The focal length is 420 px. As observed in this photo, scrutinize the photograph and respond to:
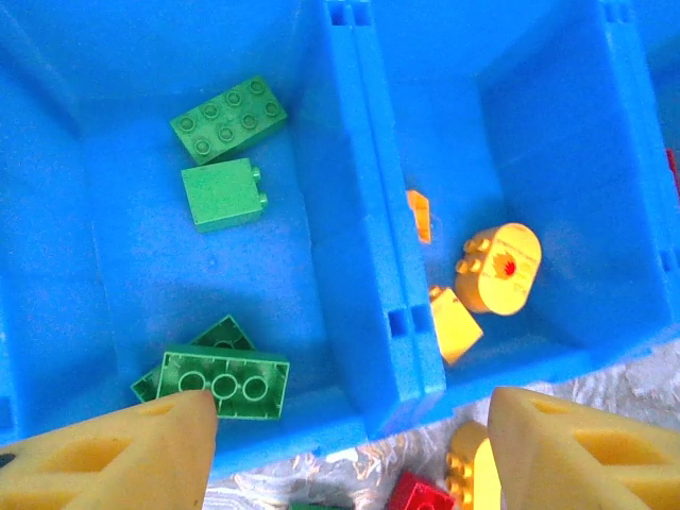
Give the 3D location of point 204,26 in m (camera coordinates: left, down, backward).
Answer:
(0.070, -0.114, -0.204)

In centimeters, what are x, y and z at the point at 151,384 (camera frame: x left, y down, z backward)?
(10.6, 7.0, -22.5)

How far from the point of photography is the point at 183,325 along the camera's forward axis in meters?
0.251

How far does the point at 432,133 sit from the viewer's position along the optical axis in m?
0.309

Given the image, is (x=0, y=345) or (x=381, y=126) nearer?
(x=0, y=345)

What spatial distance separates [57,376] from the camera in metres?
0.170

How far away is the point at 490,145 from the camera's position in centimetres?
31.8

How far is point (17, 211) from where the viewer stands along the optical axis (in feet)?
0.538

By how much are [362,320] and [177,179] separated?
0.150 metres

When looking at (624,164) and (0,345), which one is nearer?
(0,345)

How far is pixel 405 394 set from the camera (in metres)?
0.170

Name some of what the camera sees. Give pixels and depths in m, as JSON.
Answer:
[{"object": "blue containers", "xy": [361, 266], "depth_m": 0.187}]

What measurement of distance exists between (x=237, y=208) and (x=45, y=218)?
9.0 cm

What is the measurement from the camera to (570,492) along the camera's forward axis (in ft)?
0.199

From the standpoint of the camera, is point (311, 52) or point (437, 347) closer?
point (437, 347)

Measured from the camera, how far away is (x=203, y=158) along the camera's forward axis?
0.811ft

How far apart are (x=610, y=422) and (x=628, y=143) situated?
0.658ft

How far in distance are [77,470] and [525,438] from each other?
78 mm
